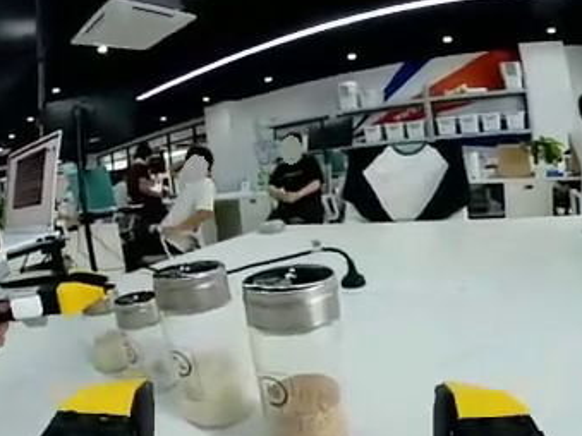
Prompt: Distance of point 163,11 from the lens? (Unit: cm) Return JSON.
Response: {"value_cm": 270.6}

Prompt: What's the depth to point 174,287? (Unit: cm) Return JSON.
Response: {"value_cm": 22.6}

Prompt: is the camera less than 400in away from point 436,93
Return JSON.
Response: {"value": true}

